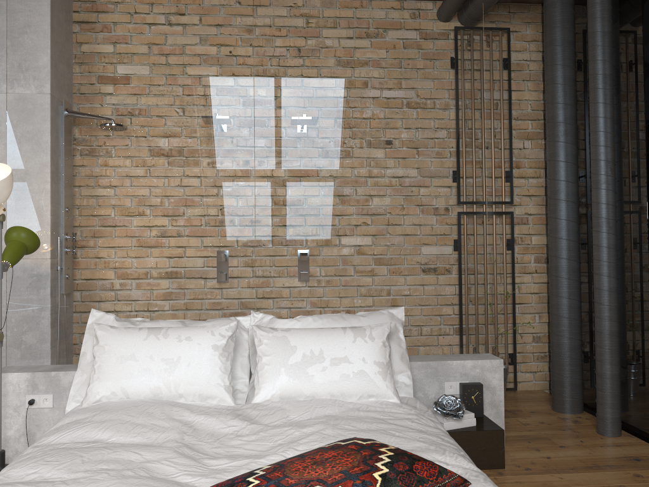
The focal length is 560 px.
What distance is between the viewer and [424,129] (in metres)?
3.42

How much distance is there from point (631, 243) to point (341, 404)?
2138 mm

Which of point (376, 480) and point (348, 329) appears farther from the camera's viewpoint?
point (348, 329)

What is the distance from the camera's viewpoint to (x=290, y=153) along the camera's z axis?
3.35 metres

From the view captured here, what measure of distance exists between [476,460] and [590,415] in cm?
140

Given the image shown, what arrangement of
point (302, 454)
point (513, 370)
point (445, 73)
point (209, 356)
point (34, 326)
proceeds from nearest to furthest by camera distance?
point (302, 454) < point (209, 356) < point (34, 326) < point (445, 73) < point (513, 370)

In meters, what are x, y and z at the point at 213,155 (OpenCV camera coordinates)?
(-0.65, -0.52, 3.31)

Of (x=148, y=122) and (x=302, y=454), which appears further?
(x=148, y=122)

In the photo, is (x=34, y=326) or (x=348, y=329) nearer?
(x=348, y=329)

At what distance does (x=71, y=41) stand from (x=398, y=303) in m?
2.45

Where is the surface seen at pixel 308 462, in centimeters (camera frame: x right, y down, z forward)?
(-4, 60, 154)

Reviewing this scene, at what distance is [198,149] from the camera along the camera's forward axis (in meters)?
3.30

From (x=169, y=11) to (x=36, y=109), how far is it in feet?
3.14

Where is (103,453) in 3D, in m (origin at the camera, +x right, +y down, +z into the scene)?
(-0.78, 0.74, 1.98)

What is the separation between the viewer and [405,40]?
11.2ft

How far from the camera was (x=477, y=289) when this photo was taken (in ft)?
11.2

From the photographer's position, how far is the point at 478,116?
3.45 metres

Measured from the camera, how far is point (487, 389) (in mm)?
3201

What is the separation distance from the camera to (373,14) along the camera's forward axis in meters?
3.41

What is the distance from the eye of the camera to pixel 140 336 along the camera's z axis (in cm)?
274

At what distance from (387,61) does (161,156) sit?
147 centimetres

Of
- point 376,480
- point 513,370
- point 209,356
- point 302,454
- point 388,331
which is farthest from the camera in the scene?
point 513,370

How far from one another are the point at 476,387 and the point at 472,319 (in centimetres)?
45
